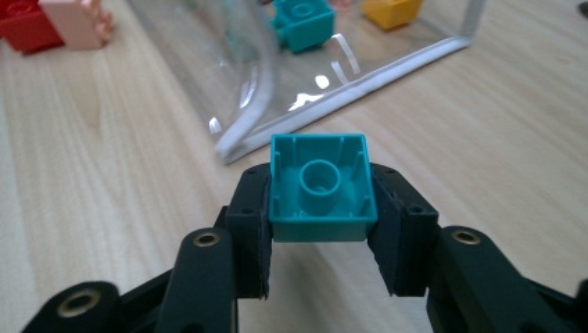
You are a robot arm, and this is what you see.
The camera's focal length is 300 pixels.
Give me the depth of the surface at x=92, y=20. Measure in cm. 19
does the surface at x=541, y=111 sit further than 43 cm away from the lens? no
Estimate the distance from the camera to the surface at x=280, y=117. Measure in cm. 17
